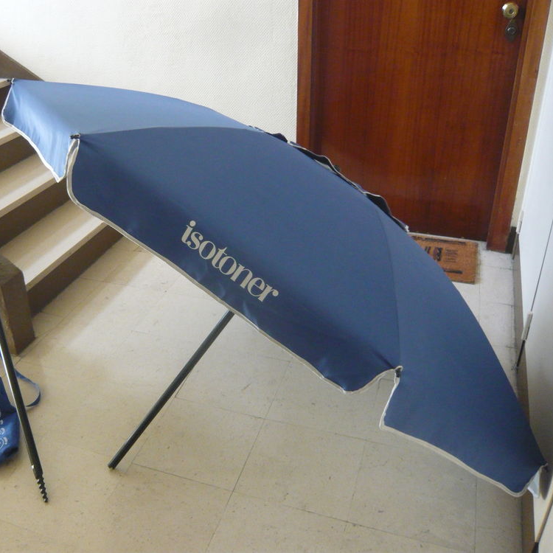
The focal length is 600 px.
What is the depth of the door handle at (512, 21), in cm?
231.8
